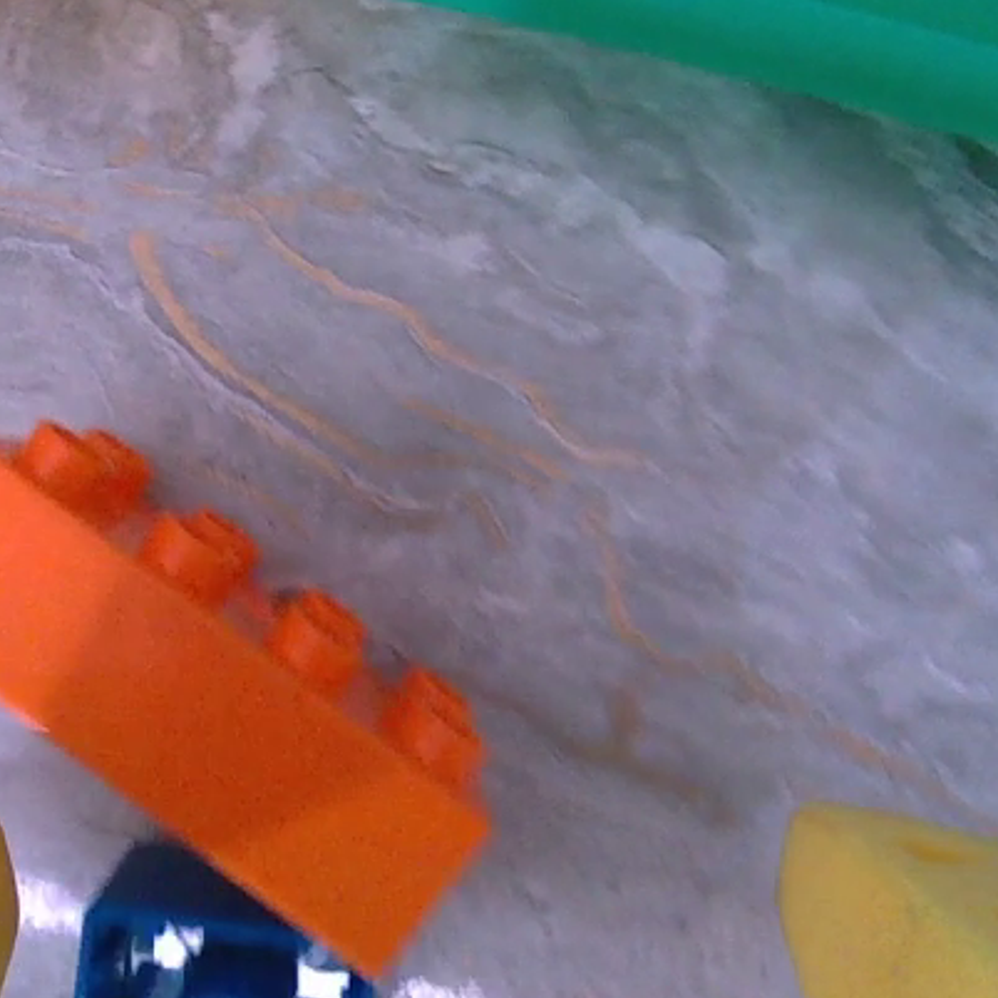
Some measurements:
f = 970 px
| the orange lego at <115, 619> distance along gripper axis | 0.4 inches |
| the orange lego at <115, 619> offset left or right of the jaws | 1.1 inches left |
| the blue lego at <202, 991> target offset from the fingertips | 0.8 inches left, 0.9 inches down, 0.1 inches forward |
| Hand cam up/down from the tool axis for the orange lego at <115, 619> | up |
